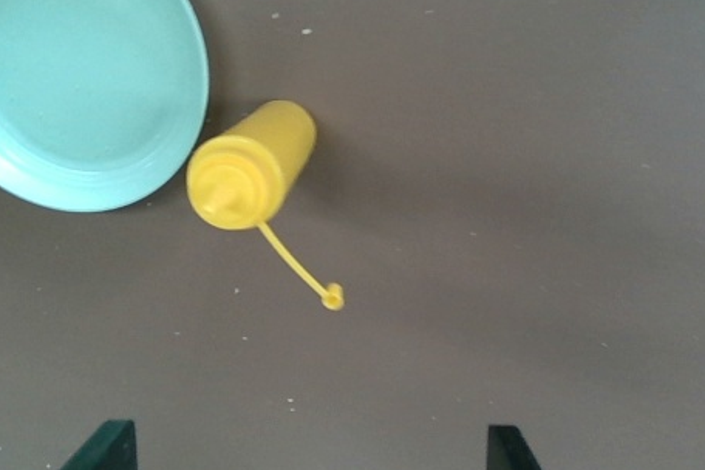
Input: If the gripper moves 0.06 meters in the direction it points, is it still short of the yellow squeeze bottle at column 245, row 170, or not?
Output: yes
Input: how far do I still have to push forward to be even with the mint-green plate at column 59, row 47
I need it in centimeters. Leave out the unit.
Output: 26.3
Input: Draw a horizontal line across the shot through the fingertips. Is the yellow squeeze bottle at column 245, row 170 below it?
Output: no
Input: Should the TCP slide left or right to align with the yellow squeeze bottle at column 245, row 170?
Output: left
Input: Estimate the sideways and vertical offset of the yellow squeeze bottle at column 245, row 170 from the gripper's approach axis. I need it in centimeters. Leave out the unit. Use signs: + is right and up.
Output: [-4.0, 6.9]
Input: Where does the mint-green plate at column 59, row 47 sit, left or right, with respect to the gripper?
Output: left
